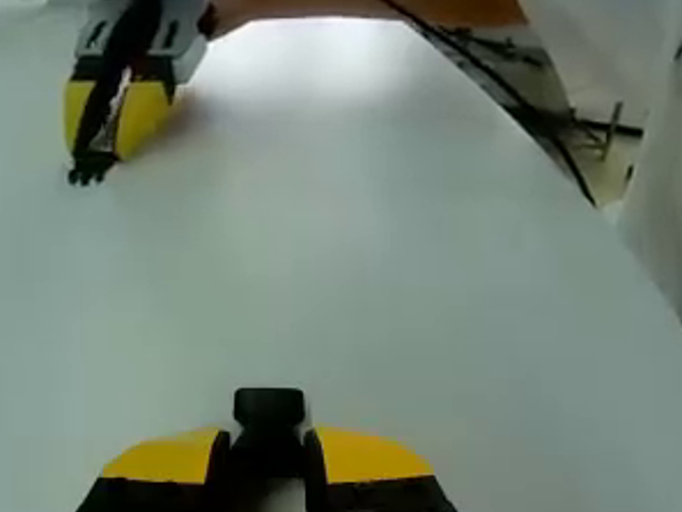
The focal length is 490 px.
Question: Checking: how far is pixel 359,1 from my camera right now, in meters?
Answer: 0.347 meters

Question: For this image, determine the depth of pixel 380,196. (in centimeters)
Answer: 25.6 centimeters

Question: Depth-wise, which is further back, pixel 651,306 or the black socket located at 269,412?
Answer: pixel 651,306

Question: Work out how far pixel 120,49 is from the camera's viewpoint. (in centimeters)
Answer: 27.1 centimeters

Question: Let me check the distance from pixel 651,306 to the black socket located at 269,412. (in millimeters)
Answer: 188 millimeters

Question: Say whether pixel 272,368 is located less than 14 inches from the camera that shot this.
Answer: yes

